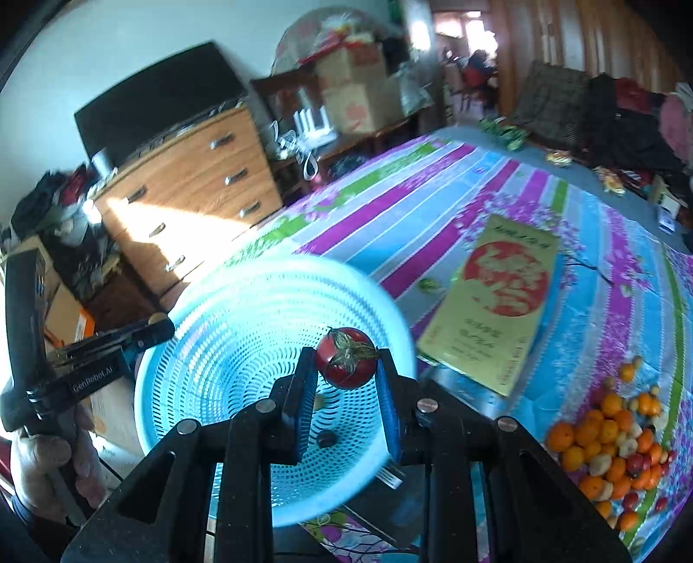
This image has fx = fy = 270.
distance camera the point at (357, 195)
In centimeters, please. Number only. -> 68.1
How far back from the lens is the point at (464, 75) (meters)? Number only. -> 2.813
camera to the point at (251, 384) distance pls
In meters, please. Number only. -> 0.361
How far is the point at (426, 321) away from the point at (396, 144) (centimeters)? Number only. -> 156.6
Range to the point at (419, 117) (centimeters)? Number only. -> 174.3
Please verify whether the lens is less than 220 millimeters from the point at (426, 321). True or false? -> False
